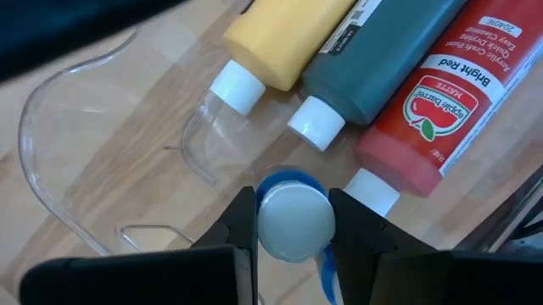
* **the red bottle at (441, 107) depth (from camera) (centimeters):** 14
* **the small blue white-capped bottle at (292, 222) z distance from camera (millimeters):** 91
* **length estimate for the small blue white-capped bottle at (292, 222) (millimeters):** 36
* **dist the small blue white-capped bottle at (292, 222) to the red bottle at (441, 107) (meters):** 0.10
